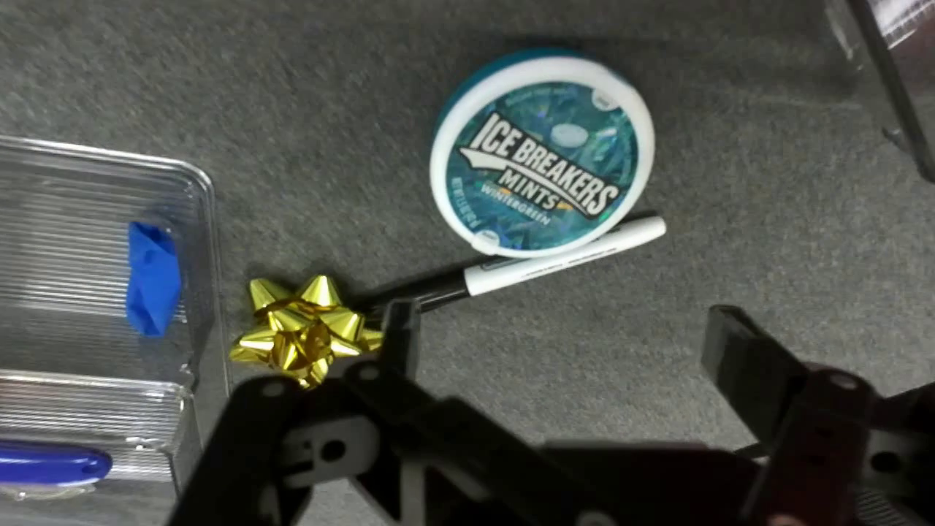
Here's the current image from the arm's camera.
Question: Would the gold bow be in the half of this photo touching the neighbouring image if the neighbour went on the left?
Answer: yes

Question: Of two statements, 'the gold bow is left of the centre' and 'the gold bow is right of the centre', which is true, the first or the second?
Answer: the first

